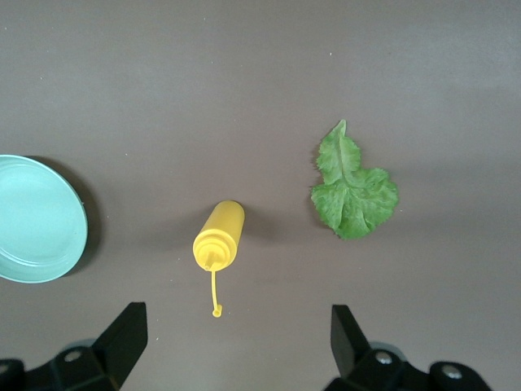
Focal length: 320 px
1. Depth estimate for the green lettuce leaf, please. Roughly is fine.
about 46 centimeters
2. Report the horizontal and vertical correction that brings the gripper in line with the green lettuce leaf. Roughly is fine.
right by 15 centimeters, up by 2 centimeters
